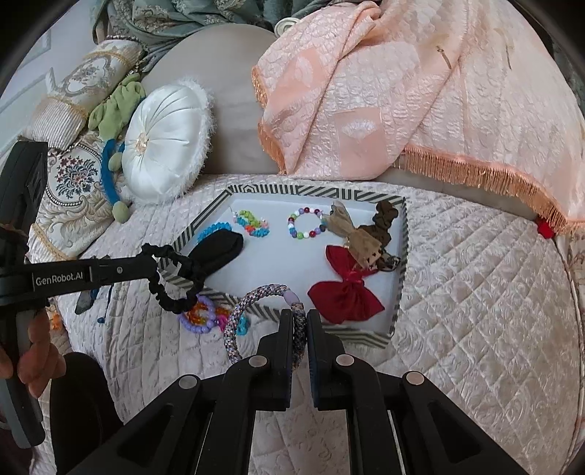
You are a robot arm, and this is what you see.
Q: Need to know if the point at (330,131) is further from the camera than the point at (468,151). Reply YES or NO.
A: YES
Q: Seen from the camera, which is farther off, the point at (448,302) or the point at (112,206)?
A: the point at (112,206)
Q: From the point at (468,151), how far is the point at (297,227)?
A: 0.33 meters
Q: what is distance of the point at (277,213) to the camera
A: 0.38 meters
